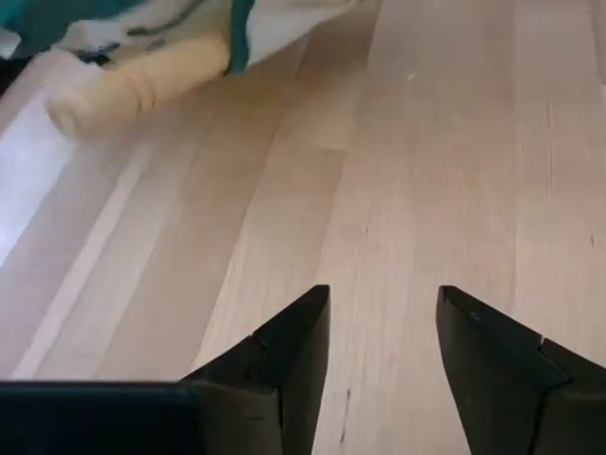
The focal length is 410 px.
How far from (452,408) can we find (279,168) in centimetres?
15.6

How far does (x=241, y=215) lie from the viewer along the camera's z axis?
0.767 ft

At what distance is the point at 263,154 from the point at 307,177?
3.5 centimetres

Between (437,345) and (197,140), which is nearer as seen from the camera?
(437,345)

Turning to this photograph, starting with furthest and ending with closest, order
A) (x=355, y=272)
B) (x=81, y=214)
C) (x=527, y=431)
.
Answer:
1. (x=81, y=214)
2. (x=355, y=272)
3. (x=527, y=431)

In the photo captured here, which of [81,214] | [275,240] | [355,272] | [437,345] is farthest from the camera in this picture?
[81,214]

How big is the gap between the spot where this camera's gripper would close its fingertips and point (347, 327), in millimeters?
83

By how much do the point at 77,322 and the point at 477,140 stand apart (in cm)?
23.6

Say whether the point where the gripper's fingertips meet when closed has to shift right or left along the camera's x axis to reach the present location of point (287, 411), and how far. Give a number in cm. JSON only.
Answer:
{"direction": "left", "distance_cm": 2.4}

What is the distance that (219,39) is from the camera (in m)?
0.226

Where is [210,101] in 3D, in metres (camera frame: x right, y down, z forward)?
(-0.063, -0.087, 0.290)

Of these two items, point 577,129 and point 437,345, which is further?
point 577,129

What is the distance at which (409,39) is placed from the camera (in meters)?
0.277

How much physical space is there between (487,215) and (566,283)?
1.88 inches

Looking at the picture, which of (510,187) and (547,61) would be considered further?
(547,61)

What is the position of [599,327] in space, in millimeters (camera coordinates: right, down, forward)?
(125, 42, 159)

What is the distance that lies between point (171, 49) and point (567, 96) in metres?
0.220

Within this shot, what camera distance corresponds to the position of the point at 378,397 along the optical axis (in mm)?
168

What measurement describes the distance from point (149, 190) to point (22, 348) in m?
0.106

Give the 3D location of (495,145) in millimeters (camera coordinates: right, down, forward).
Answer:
(107, -45, 217)

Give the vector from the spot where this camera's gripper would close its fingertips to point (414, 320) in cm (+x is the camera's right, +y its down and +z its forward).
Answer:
(2.9, 2.2, 7.2)

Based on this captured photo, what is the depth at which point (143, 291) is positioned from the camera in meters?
0.224

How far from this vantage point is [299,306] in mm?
90

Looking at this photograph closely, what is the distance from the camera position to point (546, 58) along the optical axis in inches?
9.45

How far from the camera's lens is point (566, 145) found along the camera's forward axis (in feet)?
0.675

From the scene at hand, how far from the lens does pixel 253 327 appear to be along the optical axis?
198 mm

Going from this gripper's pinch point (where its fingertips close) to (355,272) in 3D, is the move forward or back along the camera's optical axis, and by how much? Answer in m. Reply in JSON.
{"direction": "forward", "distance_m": 0.091}
